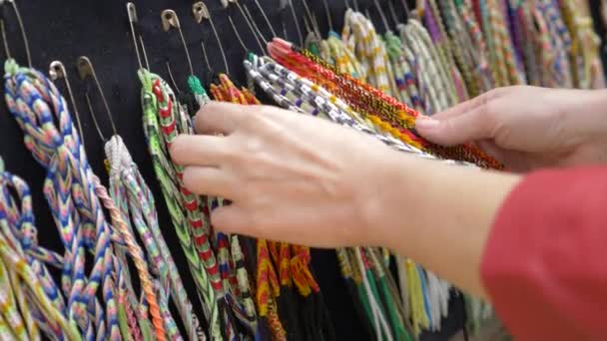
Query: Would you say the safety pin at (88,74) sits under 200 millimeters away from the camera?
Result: no
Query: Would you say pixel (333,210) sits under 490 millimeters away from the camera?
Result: yes
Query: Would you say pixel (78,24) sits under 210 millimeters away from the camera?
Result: no
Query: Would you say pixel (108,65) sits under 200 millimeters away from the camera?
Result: no
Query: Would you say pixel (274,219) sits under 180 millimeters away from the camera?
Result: no
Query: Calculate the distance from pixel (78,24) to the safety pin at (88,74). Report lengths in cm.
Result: 2.5 centimeters
